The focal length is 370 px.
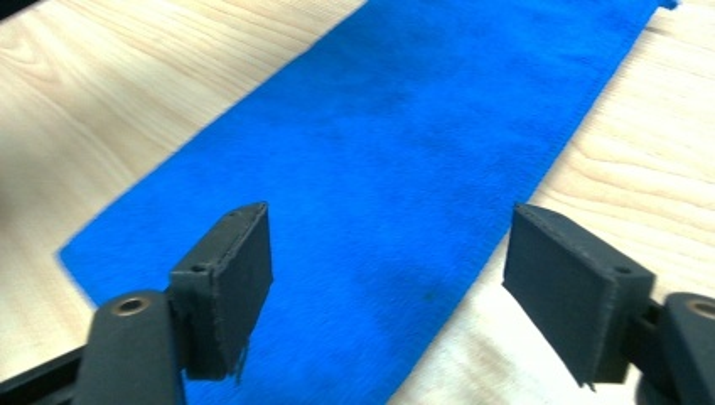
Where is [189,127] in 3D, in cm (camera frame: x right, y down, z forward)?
(-9.8, -4.4, 21.4)

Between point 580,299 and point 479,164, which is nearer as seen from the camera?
point 580,299

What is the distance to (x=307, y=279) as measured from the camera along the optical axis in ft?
0.478

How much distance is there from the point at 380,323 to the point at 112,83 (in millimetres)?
246

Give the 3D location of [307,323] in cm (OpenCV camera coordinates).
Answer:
(-1.8, 4.5, 13.6)

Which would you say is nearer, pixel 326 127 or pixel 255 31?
pixel 326 127

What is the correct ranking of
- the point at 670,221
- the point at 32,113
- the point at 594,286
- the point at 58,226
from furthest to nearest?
1. the point at 32,113
2. the point at 58,226
3. the point at 670,221
4. the point at 594,286

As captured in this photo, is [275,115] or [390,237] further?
[275,115]

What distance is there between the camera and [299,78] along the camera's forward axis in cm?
21.4

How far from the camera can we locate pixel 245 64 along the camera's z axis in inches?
9.43

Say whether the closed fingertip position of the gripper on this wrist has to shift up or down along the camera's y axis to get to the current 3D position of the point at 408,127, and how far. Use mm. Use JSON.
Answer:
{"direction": "up", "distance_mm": 44}

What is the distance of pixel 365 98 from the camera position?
19.8 centimetres

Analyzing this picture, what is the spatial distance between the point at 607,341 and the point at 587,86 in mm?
159

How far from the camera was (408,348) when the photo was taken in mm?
129

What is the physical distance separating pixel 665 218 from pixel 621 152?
1.36 inches

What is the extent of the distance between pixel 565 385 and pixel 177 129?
223mm

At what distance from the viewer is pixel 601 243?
0.238 ft

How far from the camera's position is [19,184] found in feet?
0.681

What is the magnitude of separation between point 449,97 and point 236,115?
4.56 inches

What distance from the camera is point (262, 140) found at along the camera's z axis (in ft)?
0.625

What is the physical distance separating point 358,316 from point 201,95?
0.173 m

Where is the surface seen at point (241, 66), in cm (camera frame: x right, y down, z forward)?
(-7.5, -8.8, 23.8)

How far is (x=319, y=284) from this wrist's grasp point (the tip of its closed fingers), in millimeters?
47

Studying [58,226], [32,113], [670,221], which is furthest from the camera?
[32,113]

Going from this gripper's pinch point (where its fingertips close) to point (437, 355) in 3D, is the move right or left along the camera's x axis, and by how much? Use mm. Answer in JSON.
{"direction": "right", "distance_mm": 20}

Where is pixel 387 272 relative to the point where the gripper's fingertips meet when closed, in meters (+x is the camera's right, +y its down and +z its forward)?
(0.003, 0.021, 0.032)

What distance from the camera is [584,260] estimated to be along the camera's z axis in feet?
0.222
